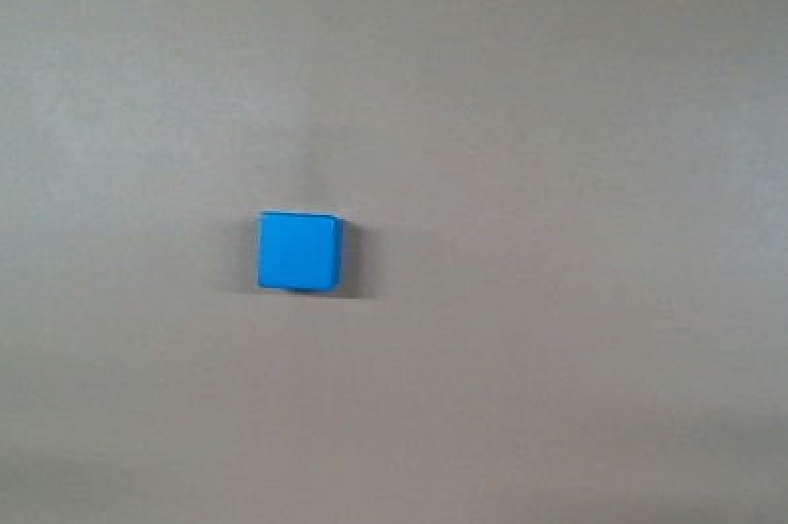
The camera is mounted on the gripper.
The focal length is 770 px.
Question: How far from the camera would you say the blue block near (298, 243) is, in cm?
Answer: roughly 49.2 centimeters

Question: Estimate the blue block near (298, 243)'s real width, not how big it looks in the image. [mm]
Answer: roughly 52 millimeters

